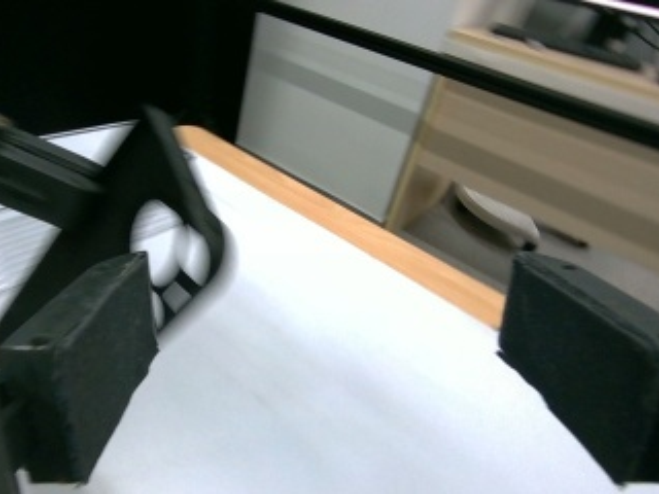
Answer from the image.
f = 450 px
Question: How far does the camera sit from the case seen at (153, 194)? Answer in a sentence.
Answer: The depth is 0.16 m.

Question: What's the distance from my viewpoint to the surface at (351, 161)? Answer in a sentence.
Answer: The surface at (351, 161) sits about 1.67 m away.

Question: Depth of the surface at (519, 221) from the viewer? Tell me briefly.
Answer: About 1.87 m from the camera.

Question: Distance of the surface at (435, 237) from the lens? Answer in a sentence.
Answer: It's 1.84 m away.

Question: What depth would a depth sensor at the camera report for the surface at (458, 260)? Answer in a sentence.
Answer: It's roughly 1.75 m from the lens.

